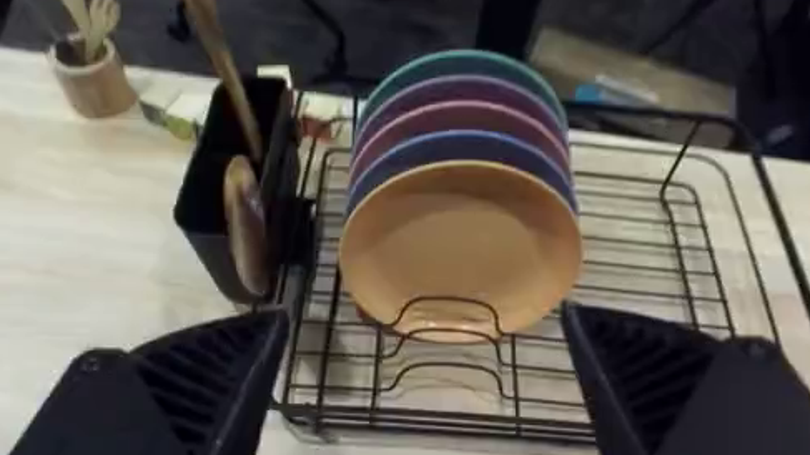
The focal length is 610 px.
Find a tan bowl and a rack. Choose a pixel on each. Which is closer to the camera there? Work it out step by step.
Tan bowl: pixel (458, 249), depth ~ 45.6 cm
Rack: pixel (709, 288), depth ~ 56.9 cm
Comparison: 45.6 < 56.9
Answer: tan bowl
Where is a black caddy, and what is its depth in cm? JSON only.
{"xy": [207, 185], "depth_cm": 43.9}
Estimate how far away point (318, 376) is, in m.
0.480
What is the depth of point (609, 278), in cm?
56.4
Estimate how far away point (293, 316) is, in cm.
50.6
